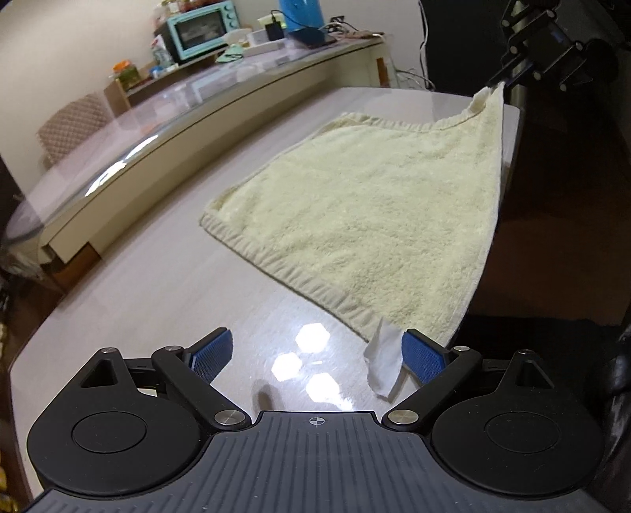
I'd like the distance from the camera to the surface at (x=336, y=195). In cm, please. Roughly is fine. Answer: Roughly 28cm
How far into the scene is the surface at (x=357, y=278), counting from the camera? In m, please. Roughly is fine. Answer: Roughly 0.21m
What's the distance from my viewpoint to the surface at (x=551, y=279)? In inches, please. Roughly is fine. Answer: Roughly 32in
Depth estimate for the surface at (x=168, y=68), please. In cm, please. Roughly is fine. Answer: Roughly 117cm
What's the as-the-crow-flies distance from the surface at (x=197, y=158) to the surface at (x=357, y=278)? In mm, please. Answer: Roughly 341mm
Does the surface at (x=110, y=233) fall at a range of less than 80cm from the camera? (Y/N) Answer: Y
